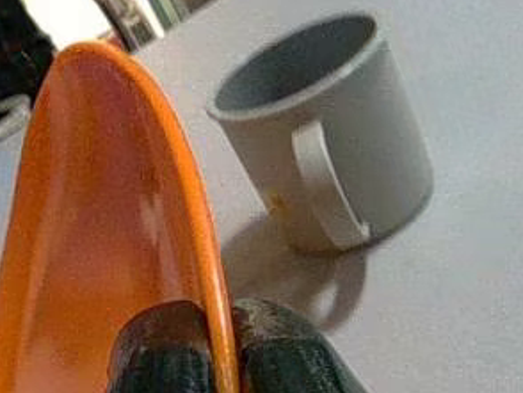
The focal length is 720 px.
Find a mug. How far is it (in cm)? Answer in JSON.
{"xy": [315, 118], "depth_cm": 27.2}
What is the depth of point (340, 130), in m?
0.277
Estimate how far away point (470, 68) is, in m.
0.392
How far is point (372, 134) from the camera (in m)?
0.285
